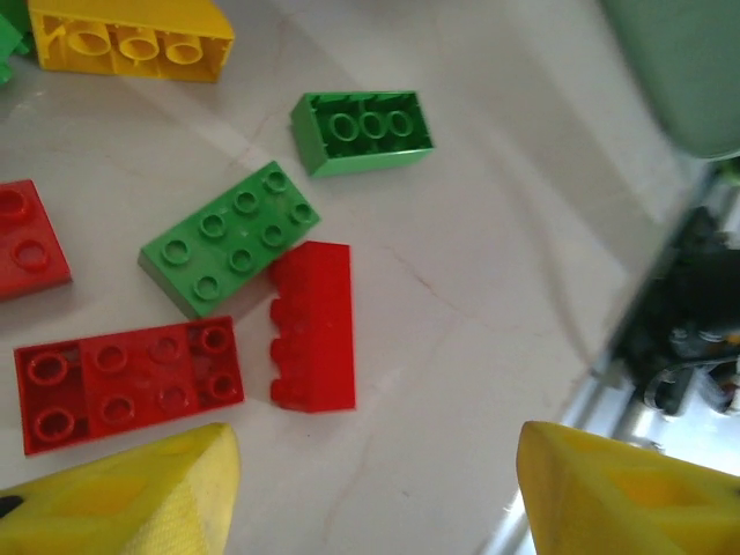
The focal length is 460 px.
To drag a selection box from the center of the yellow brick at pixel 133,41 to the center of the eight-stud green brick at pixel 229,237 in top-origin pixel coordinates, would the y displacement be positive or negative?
Positive
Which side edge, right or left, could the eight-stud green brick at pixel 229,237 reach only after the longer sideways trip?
Right
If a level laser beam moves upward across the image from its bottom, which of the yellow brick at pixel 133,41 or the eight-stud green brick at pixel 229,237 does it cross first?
The eight-stud green brick
